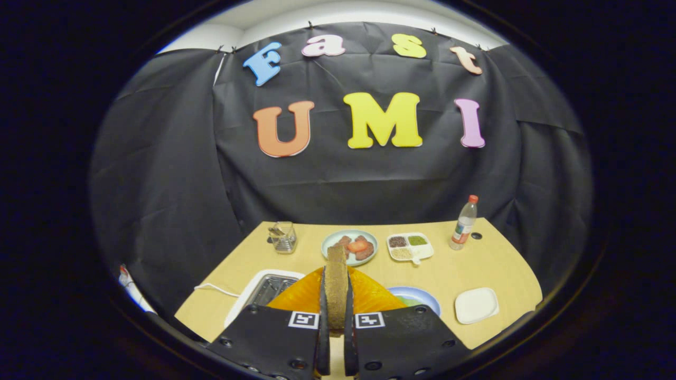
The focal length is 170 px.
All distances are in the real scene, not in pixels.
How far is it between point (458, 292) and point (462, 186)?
666 mm

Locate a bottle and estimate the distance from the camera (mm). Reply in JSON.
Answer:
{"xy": [464, 223], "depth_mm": 457}

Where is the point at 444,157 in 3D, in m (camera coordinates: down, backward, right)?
(-0.208, -0.720, 0.509)

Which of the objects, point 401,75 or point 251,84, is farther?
point 251,84

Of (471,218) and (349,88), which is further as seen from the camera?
(349,88)

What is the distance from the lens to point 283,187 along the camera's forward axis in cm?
85.2

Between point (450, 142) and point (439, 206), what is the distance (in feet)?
1.30

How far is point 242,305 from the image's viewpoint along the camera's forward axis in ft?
0.61

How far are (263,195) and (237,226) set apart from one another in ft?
1.08

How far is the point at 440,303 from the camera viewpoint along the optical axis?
0.30 m

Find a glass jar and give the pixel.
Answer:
(283, 237)

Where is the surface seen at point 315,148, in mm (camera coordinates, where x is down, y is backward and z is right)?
(-252, -782, -131)

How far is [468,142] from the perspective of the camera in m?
0.66

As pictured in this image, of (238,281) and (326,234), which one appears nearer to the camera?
(238,281)

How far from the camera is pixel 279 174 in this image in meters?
0.83

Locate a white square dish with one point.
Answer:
[476,304]

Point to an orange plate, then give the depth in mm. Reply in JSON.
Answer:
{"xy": [301, 295], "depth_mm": 84}

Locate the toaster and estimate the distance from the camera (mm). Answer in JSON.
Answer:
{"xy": [266, 290], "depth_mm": 253}

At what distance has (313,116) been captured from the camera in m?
0.73

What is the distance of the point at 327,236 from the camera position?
0.64m

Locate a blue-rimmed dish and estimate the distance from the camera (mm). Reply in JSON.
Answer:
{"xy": [422, 296], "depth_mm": 324}

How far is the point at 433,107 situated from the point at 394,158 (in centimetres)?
37.4

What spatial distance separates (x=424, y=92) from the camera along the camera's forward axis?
616 mm
